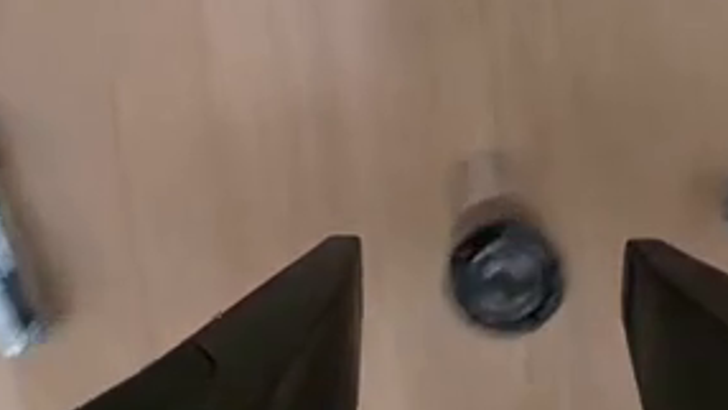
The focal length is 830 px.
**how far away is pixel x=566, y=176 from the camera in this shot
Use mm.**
I'd estimate 139 mm.

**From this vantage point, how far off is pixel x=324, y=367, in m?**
Looks like 0.081 m.

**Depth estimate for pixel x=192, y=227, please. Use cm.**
I'd say 14.9 cm.

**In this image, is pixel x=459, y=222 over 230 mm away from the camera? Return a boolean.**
false

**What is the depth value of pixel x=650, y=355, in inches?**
Looks like 3.8 in.

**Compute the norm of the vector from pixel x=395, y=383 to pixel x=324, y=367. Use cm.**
Best guess: 7.2 cm.

